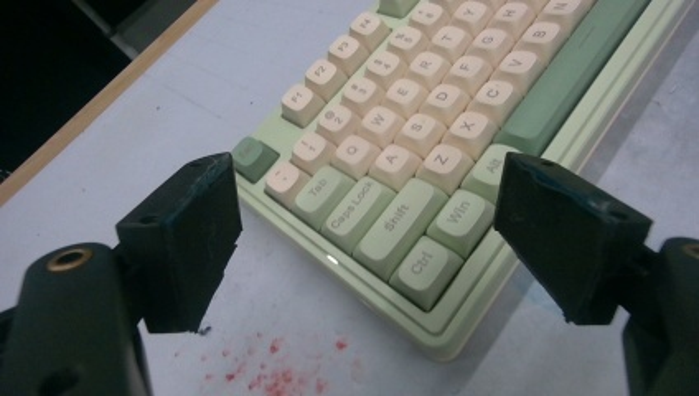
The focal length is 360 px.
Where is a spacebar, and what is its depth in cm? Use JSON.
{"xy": [538, 119], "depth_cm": 13.9}
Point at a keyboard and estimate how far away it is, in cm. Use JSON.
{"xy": [452, 83], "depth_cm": 16.3}
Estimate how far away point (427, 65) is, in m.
0.17
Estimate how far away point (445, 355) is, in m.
0.12
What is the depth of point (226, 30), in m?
0.33
